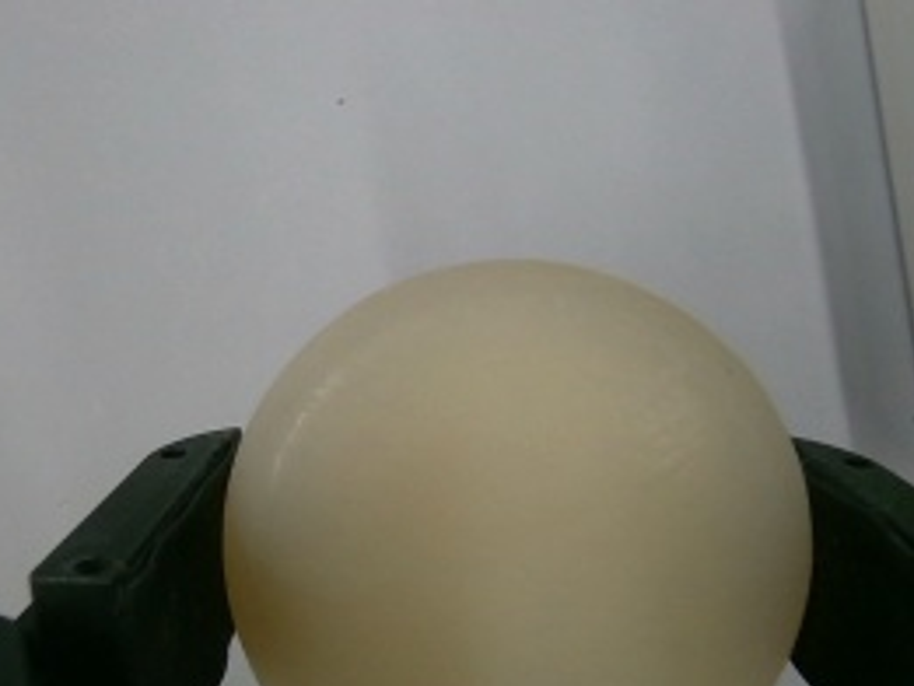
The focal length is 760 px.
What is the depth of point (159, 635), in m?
0.070
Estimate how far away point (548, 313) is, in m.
0.075
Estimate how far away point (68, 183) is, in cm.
16.7
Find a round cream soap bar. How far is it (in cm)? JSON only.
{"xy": [516, 505], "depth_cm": 7.3}
